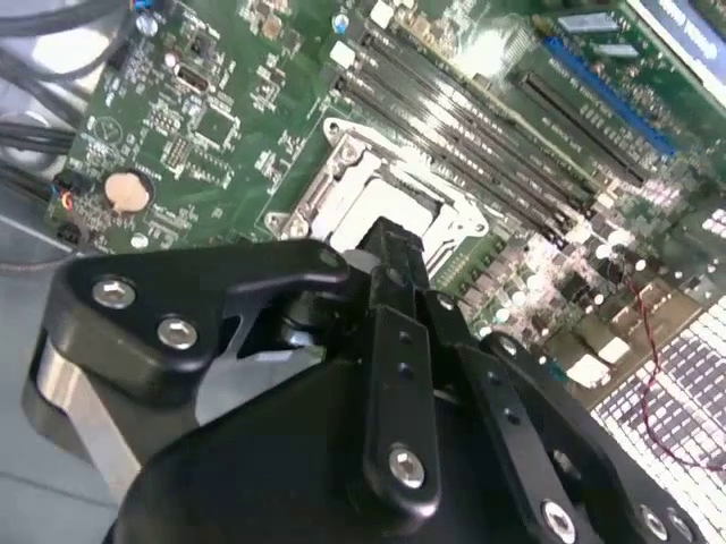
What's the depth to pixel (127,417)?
Depth: 0.066 metres.
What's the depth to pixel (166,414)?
Depth: 0.070 metres.
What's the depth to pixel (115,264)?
Depth: 0.078 metres.
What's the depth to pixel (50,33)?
Depth: 0.140 metres.
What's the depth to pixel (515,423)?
Depth: 0.086 metres.
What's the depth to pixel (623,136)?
Depth: 0.229 metres.
